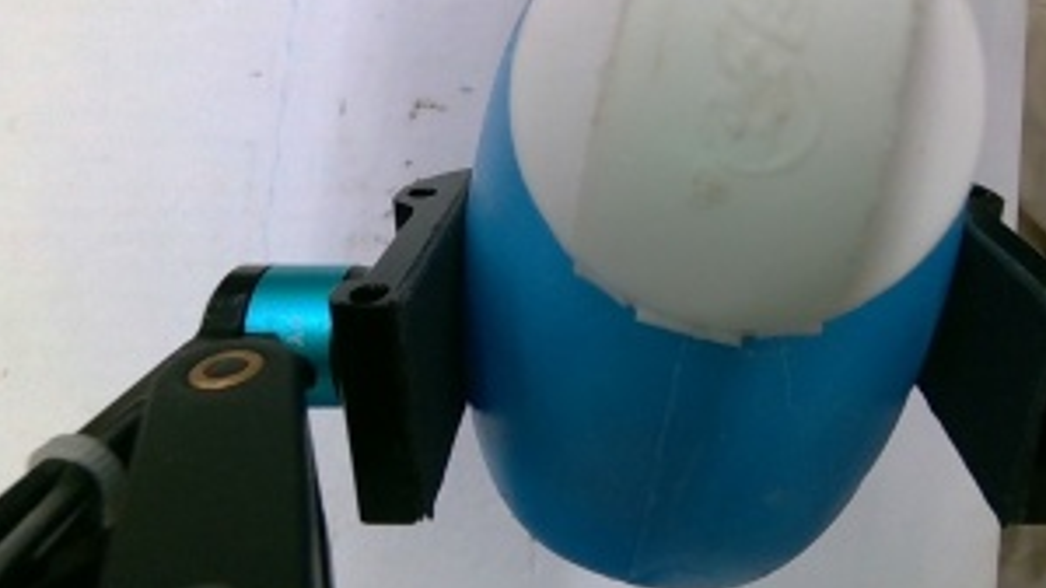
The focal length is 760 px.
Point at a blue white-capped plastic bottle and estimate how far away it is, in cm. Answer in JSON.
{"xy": [722, 169], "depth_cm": 6.7}
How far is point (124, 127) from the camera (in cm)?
31.1
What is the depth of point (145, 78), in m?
0.312
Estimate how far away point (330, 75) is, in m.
0.310
